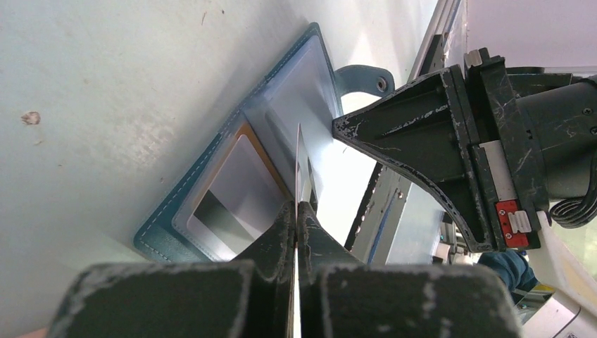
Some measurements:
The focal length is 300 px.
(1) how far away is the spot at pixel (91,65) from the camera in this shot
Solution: 9.7 cm.
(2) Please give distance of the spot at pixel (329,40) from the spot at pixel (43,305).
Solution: 20.3 cm.
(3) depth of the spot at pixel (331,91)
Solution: 20.2 cm.
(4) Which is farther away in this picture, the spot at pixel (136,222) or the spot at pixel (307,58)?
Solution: The spot at pixel (307,58).
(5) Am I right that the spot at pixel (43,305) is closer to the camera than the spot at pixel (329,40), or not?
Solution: Yep.
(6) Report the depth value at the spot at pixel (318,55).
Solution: 18.4 cm.
